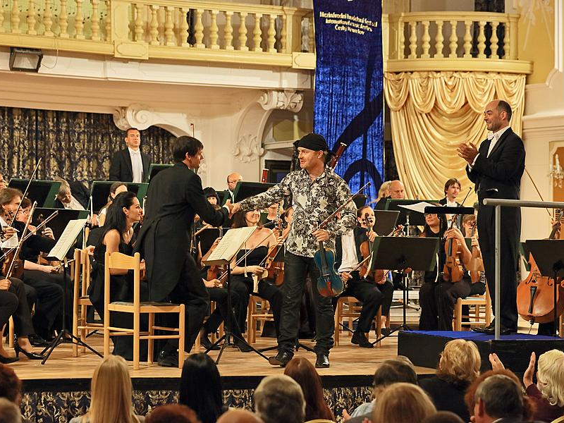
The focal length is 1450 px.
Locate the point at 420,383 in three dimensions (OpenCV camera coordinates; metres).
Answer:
(0.64, 0.79, 6.67)

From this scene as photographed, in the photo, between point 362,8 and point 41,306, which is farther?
point 362,8

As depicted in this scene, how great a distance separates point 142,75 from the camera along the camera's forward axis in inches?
663

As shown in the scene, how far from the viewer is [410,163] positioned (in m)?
18.1

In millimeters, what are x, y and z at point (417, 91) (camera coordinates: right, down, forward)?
(1680, -1496, 18008)

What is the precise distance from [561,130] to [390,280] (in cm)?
620

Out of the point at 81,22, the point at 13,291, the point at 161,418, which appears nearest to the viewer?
the point at 161,418

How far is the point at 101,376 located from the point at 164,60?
12.0 metres

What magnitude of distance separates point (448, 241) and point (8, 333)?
3.44 meters

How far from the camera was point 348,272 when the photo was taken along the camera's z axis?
11172 mm

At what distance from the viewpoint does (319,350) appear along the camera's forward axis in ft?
29.1

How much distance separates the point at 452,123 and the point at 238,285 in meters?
7.84

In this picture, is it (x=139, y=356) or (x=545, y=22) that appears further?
(x=545, y=22)

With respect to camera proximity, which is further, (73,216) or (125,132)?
(125,132)

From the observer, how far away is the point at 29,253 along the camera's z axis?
10.3 metres

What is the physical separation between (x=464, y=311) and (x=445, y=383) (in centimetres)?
566

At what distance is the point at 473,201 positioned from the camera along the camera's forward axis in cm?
1787

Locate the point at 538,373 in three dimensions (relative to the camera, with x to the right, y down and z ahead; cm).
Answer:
(115, 73, 650)

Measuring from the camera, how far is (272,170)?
1909 cm

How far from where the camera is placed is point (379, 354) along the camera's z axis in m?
10.4

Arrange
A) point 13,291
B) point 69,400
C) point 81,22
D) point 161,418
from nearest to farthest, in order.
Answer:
1. point 161,418
2. point 69,400
3. point 13,291
4. point 81,22

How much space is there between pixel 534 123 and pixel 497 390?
13.4 meters

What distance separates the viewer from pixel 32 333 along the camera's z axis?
974 centimetres
